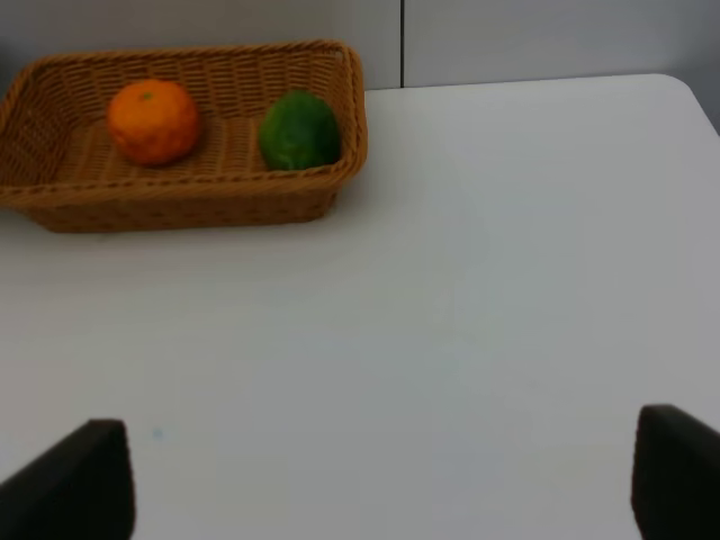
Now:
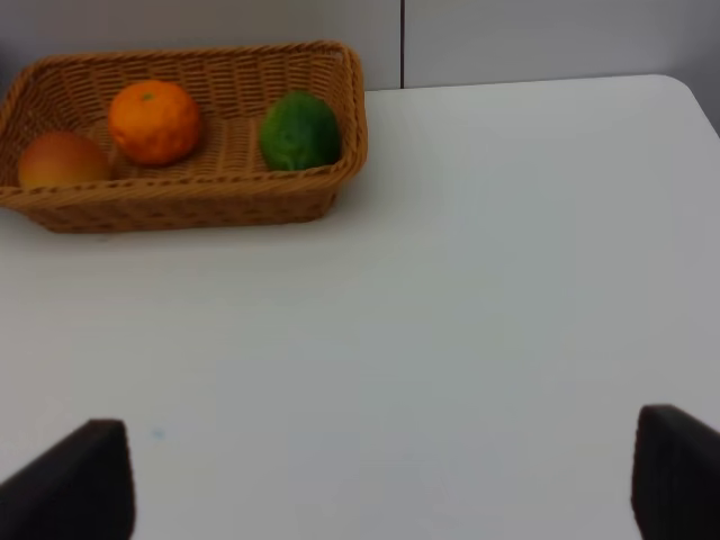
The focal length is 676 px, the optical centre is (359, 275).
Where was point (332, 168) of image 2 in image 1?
[332, 168]
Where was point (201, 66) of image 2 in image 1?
[201, 66]
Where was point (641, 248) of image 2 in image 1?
[642, 247]
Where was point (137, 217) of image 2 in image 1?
[137, 217]
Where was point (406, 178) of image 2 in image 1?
[406, 177]
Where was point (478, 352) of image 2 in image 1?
[478, 352]
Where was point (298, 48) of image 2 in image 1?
[298, 48]
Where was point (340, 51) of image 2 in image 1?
[340, 50]
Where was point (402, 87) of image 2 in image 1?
[402, 86]
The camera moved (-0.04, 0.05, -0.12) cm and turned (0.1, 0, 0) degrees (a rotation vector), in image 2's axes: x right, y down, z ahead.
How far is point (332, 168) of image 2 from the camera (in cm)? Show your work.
Match in image 1: (332, 168)
Lens distortion: small
Corrected for the turn = (332, 168) rotated by (-0.1, 0, 0) degrees = (332, 169)
Shift in y = 169 - 168 = 1 px, too small to triangulate
Depth by eye ≈ 48.5 cm
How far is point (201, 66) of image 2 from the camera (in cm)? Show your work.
Match in image 1: (201, 66)
Lens distortion: small
Corrected for the turn = (201, 66) rotated by (-0.1, 0, 0) degrees = (201, 67)
Shift in y = 67 - 66 = 1 px, too small to triangulate
Depth by eye ≈ 60.9 cm
